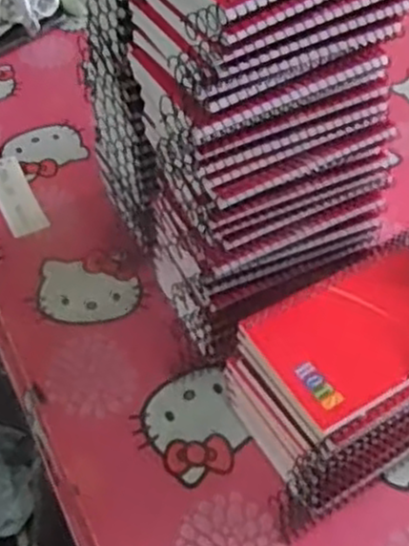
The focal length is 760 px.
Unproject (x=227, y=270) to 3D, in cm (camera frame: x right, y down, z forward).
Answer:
(1.4, -0.3, 48.0)

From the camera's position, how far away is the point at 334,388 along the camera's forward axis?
440 millimetres

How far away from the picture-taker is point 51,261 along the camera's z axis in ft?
2.030

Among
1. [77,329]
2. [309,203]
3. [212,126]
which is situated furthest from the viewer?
[77,329]

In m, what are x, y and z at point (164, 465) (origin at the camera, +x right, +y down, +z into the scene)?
(-0.026, 0.118, 0.504)

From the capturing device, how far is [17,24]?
0.832 m

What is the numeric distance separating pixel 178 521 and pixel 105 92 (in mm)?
274

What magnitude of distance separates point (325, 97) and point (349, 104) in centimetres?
2.3

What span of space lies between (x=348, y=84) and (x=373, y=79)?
20 millimetres

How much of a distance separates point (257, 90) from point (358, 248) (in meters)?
0.167

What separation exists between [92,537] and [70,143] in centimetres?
37.1

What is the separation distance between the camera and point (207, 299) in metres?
0.498

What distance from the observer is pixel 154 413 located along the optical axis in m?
0.527

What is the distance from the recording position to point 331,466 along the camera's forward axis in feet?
1.449

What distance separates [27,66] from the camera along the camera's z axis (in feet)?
2.630

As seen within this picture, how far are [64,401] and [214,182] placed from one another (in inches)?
7.79

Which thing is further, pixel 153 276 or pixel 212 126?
pixel 153 276

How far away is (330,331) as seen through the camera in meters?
0.461

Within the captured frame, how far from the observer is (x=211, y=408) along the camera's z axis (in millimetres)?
530

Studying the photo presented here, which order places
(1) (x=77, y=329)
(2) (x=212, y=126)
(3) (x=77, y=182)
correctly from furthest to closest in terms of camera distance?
(3) (x=77, y=182)
(1) (x=77, y=329)
(2) (x=212, y=126)

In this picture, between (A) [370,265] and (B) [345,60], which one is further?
(A) [370,265]

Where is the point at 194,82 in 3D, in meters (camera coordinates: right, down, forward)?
(-0.005, -0.098, 0.379)

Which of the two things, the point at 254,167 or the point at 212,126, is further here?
the point at 254,167
